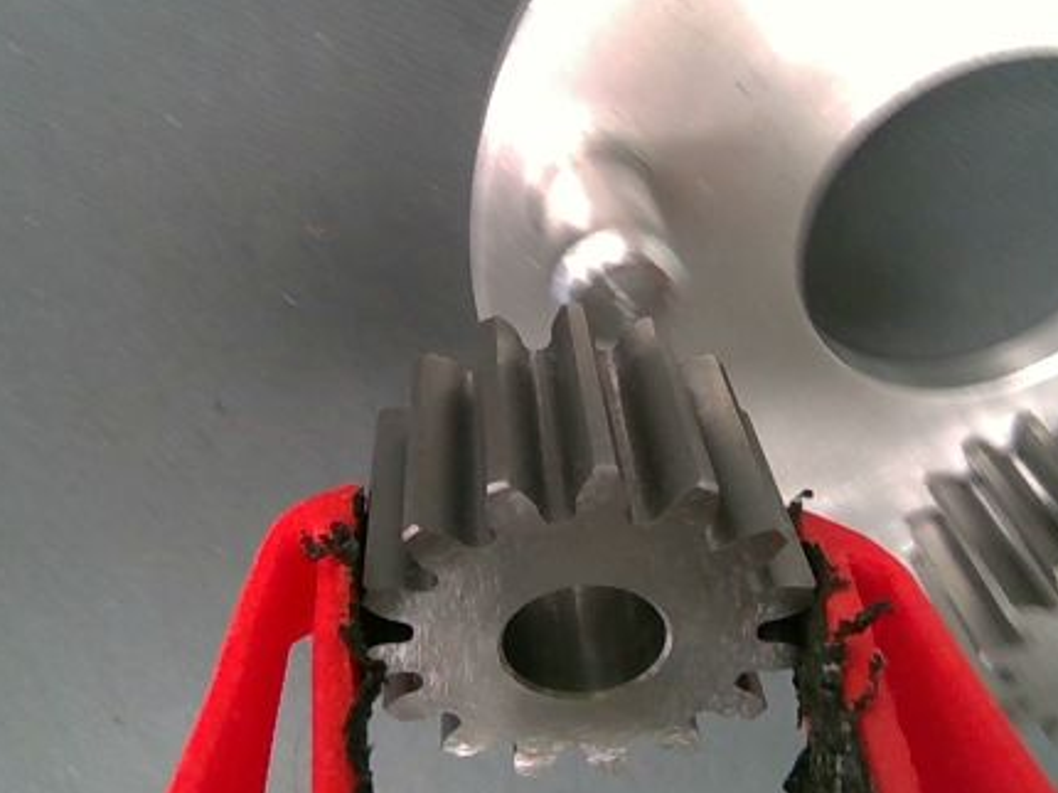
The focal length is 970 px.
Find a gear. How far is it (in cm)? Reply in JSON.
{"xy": [586, 557], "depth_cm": 7.9}
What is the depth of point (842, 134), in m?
0.124
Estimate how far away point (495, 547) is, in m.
0.078
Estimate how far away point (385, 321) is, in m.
0.147
